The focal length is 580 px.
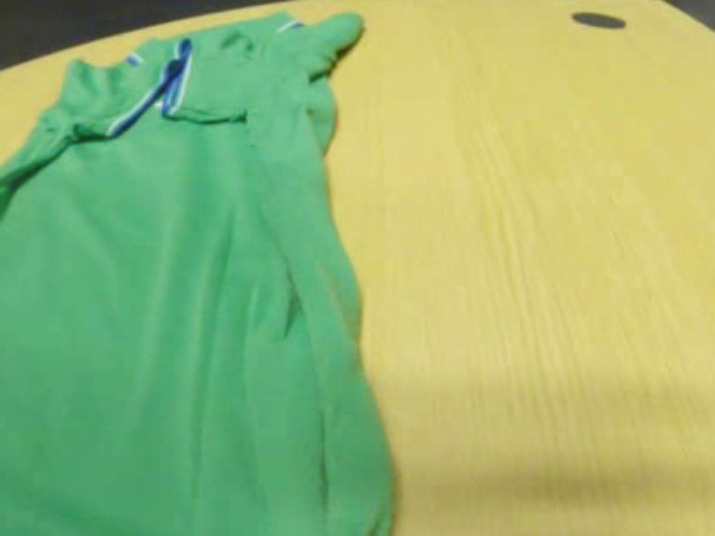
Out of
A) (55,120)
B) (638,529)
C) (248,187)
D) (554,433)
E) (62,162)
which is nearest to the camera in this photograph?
(638,529)

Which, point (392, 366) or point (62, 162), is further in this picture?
point (62, 162)

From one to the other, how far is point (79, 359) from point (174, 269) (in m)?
0.06

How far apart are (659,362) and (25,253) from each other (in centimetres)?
31.8

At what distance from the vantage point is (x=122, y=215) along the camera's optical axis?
0.29m

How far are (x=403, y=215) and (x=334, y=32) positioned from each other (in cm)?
27.4

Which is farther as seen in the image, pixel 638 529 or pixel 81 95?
pixel 81 95

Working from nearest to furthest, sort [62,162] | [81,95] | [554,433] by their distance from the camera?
[554,433] < [62,162] < [81,95]

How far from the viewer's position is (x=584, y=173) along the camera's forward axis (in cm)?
28.0

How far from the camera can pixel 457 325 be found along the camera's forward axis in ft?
0.70

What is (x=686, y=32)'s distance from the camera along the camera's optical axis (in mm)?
462

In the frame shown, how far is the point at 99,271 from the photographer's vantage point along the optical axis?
258 mm

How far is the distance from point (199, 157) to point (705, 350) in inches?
11.40

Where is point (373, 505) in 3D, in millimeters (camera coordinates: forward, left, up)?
(158, -5, -82)

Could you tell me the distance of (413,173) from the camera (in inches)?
11.46

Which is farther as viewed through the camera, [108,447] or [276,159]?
[276,159]

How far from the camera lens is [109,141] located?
1.179 feet

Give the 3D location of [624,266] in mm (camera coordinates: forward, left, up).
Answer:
(227, -117, 4)

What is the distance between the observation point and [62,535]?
15.8 centimetres

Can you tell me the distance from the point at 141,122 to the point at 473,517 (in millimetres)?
357

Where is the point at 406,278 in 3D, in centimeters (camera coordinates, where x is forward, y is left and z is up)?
(23.5, -2.1, -0.5)

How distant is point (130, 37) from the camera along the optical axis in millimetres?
610

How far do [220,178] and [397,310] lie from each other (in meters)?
0.14
